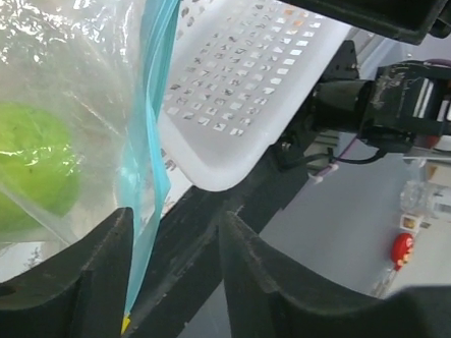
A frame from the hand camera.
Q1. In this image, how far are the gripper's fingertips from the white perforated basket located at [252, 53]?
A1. about 20.2 cm

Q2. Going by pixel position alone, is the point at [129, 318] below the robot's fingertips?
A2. yes

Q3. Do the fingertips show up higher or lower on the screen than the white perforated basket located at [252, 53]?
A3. lower

